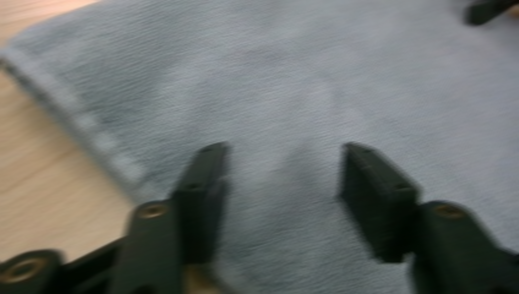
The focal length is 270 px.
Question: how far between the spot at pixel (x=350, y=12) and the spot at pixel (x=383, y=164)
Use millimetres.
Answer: 152 millimeters.

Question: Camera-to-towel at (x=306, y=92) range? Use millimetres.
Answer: 138 millimeters.

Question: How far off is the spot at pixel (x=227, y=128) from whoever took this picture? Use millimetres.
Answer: 111 millimeters.

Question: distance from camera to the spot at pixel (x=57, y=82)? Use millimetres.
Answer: 90 millimeters.

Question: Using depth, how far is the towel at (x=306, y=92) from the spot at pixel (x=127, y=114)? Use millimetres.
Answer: 86 millimeters.

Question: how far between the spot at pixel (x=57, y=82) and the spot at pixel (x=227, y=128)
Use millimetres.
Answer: 62 millimeters.

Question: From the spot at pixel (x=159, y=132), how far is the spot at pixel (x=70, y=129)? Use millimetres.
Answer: 30 millimeters.

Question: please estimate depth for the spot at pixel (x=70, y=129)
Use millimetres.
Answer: 92 millimeters.

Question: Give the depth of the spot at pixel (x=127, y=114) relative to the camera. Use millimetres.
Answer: 98 millimeters.

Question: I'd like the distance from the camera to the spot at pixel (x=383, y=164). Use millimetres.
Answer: 82 millimeters.

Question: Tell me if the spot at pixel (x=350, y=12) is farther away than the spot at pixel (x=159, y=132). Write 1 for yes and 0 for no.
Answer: 1

